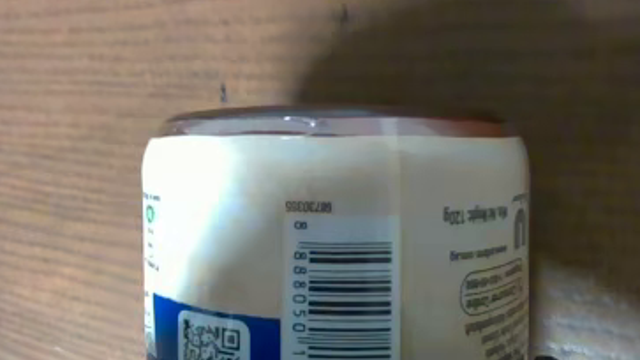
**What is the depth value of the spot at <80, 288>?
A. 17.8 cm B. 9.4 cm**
A

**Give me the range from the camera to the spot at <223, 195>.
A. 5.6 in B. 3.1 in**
B

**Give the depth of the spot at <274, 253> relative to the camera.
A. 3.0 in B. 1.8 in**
A

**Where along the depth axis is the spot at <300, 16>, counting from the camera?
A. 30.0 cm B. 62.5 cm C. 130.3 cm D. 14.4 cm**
D

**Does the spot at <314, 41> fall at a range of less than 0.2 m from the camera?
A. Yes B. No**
A

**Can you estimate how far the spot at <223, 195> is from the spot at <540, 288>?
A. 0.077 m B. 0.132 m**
A

